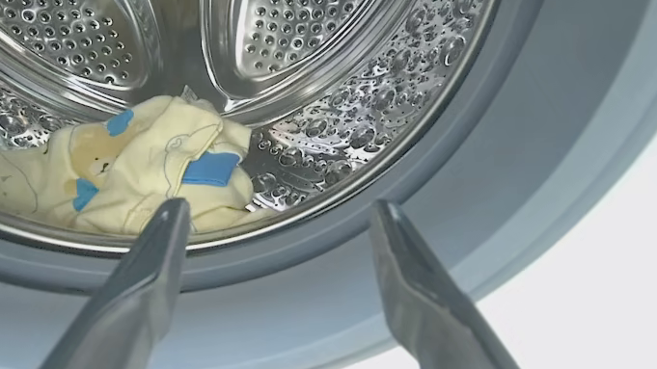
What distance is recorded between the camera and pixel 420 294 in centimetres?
8.1

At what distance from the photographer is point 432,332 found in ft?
0.257

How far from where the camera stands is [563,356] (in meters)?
0.235

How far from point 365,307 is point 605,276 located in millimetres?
98

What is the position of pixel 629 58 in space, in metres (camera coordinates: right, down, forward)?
(0.078, -0.033, 0.127)

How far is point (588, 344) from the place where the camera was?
0.748 ft

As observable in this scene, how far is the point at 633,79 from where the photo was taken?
5.22 inches

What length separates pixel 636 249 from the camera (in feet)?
0.641

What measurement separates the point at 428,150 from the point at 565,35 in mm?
78

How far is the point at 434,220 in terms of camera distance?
0.203 meters

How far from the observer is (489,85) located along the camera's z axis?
0.581 feet

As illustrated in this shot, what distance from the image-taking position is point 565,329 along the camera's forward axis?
22.5cm

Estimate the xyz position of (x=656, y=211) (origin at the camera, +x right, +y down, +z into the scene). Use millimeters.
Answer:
(118, 9, 182)

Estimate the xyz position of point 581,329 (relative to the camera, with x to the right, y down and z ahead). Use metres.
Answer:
(0.111, 0.064, 0.225)
